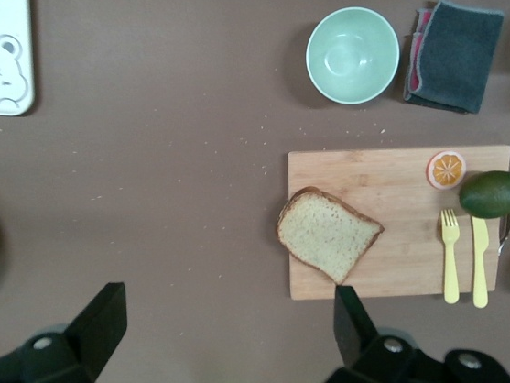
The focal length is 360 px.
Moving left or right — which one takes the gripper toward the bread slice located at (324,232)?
right

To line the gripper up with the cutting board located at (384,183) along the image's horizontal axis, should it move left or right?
right

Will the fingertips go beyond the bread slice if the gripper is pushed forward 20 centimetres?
nope

